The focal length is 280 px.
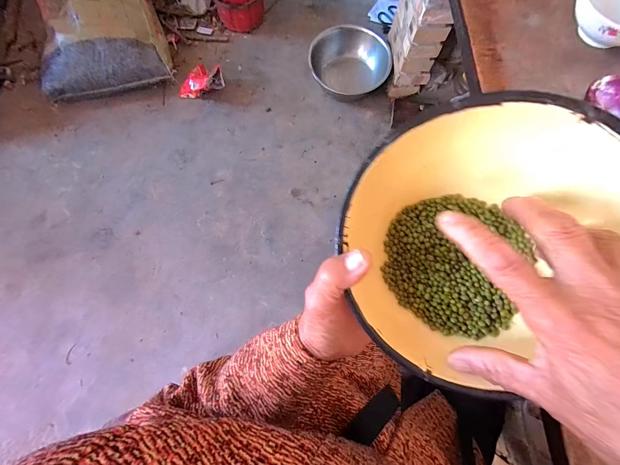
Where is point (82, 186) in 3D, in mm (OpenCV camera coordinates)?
(-850, -171, 1064)

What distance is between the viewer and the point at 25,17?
1.339 meters

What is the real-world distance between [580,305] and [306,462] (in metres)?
0.178

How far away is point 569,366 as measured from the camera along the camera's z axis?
131mm

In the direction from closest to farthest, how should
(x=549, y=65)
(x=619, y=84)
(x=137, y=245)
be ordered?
1. (x=619, y=84)
2. (x=549, y=65)
3. (x=137, y=245)

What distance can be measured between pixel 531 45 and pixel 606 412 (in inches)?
22.35

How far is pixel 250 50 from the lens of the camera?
4.021ft

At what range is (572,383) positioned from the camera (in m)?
0.130

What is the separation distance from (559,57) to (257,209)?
2.790 ft

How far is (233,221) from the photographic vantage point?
1.035 metres

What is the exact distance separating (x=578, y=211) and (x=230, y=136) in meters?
1.131

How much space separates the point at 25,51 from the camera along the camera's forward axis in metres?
1.242

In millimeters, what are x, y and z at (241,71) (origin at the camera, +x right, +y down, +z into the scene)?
(-292, -690, 1216)

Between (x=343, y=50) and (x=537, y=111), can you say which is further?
(x=343, y=50)

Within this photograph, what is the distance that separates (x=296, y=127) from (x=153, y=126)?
0.557m

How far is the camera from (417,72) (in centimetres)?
104.0

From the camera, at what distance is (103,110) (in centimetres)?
109.3

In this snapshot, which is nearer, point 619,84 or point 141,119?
point 619,84

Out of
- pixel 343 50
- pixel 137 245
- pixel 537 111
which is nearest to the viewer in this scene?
pixel 537 111

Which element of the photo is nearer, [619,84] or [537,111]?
[537,111]

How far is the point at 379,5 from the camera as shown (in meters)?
1.270

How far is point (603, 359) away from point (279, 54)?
4.500ft

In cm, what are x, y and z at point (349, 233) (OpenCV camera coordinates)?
(2.8, 0.1, 20.1)
